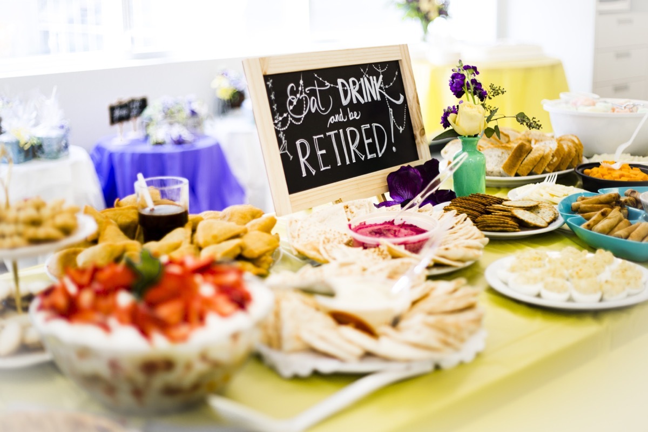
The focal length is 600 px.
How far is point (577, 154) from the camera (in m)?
1.830
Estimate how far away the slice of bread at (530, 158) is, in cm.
173.5
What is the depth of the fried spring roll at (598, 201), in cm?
135.7
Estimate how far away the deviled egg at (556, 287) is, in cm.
96.6
